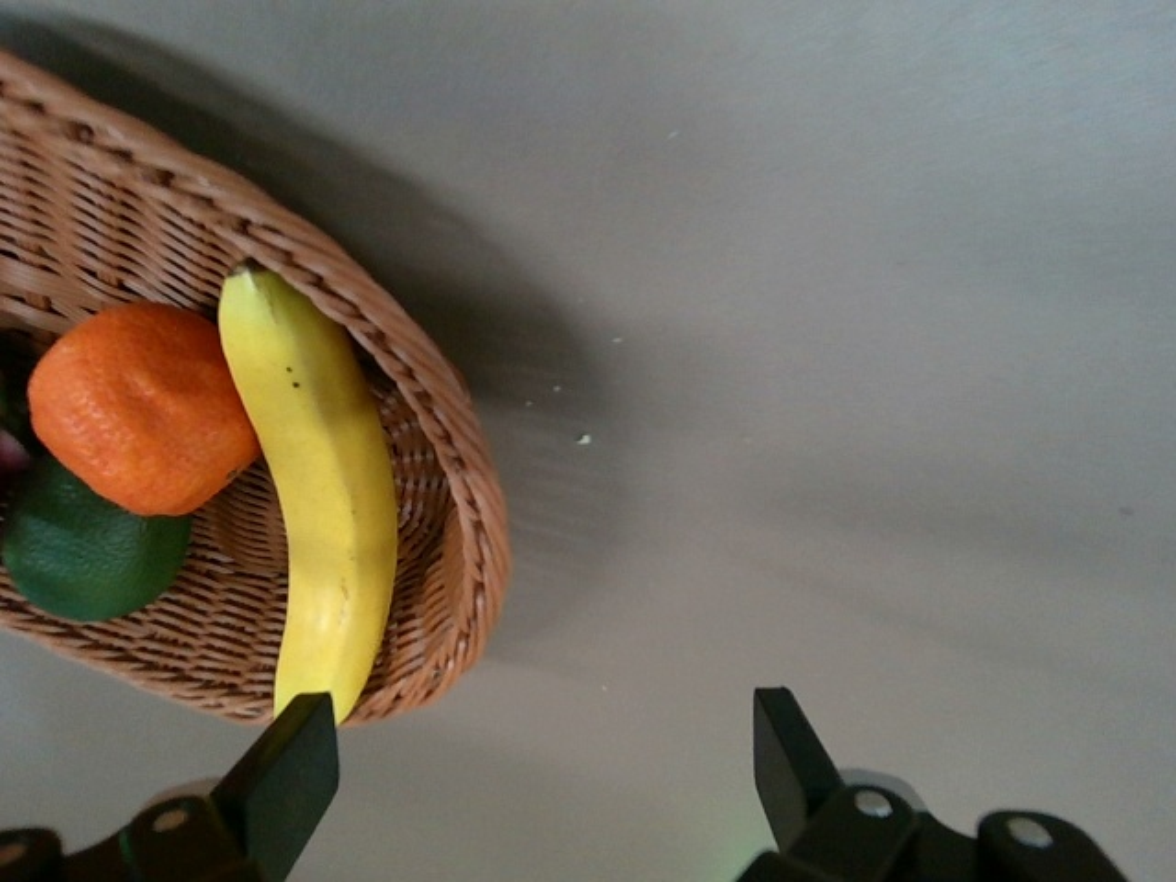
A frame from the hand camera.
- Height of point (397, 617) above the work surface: 0.05 m.
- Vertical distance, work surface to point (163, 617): 0.05 m.
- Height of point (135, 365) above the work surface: 0.07 m.
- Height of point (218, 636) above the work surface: 0.04 m.
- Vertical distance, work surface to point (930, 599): 0.00 m.
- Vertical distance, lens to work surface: 0.25 m.
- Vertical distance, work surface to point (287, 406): 0.06 m.
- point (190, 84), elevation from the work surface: 0.00 m.
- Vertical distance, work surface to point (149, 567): 0.06 m.
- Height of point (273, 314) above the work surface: 0.06 m.
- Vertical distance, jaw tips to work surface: 0.15 m.
